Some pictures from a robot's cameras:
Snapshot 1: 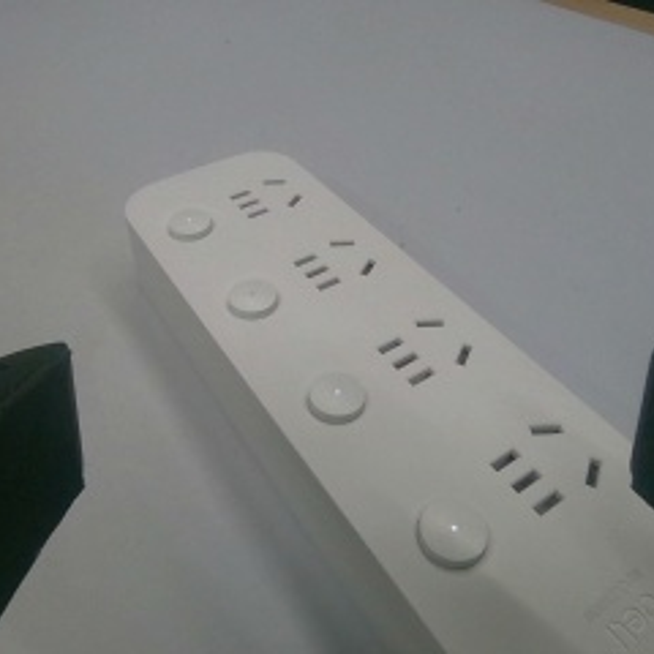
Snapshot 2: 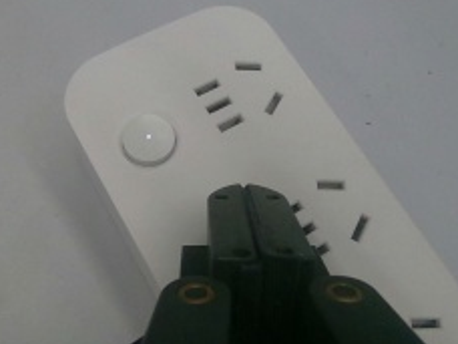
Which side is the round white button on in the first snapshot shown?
Right.
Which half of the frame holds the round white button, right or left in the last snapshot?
Left.
